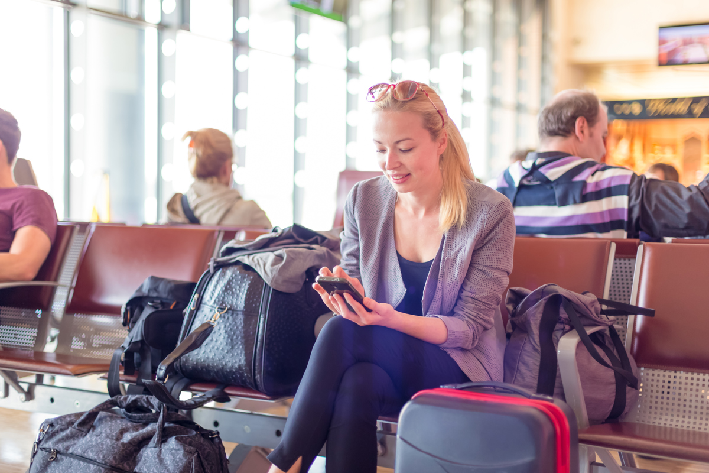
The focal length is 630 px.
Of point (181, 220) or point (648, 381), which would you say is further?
point (181, 220)

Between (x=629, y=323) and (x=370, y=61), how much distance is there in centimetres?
696

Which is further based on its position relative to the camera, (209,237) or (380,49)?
(380,49)

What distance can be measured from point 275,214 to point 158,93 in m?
1.87

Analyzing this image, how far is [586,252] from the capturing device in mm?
1957

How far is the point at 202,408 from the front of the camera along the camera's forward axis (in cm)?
214

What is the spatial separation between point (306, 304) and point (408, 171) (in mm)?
534

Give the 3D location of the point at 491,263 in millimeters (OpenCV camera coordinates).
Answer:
(375, 73, 1719)

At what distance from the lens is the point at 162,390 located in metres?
1.69

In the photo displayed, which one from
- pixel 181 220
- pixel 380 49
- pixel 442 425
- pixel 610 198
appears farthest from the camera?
pixel 380 49

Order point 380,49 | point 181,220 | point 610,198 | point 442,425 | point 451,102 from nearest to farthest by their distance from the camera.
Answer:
1. point 442,425
2. point 610,198
3. point 181,220
4. point 380,49
5. point 451,102

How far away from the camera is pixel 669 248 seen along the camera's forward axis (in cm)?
183

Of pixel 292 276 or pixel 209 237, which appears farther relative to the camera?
pixel 209 237

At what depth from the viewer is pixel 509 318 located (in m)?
1.93

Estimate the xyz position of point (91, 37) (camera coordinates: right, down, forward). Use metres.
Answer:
(-2.34, -1.77, 5.59)

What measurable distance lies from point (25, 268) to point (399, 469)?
1.83 m

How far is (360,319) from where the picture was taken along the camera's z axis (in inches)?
59.4

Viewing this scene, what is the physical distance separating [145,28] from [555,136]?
183 inches

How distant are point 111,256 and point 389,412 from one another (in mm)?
1497

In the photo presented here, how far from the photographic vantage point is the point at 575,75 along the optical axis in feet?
43.7

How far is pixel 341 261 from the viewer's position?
1955 mm

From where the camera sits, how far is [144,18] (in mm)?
5895

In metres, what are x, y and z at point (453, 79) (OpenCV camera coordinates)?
(1.56, -2.48, 9.94)
